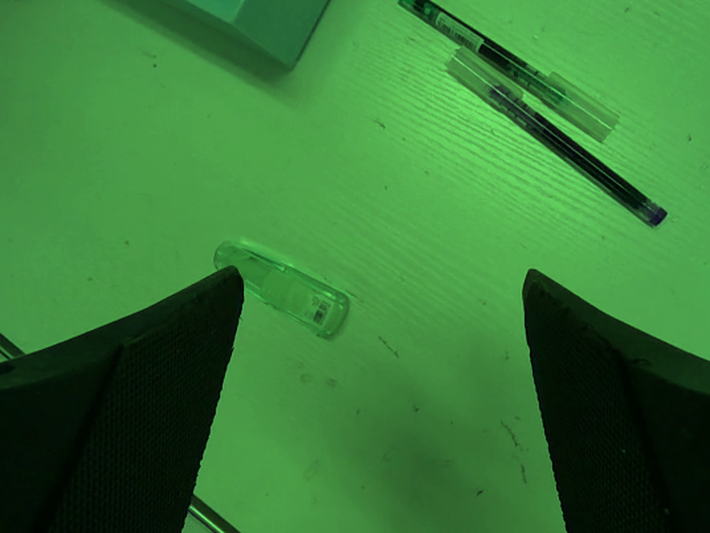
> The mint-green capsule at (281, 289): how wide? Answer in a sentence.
A grasp on the mint-green capsule at (281, 289) requires a jaw opening of about 28 mm.
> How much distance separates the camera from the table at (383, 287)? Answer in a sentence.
The camera sees the table at (383, 287) at a depth of 293 mm.
